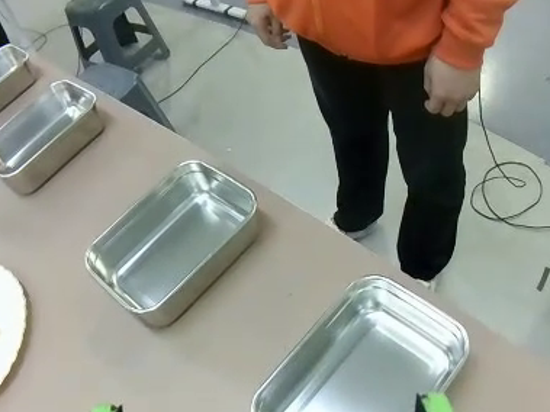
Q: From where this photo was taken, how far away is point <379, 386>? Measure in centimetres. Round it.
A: About 47 centimetres.
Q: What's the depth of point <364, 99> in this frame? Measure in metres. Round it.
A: About 1.13 metres.
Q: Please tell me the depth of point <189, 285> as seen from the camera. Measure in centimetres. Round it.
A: About 53 centimetres.
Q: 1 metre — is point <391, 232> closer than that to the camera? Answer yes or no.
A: No.
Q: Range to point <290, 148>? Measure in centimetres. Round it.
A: About 195 centimetres.
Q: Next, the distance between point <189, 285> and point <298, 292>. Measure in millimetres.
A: About 115 millimetres.
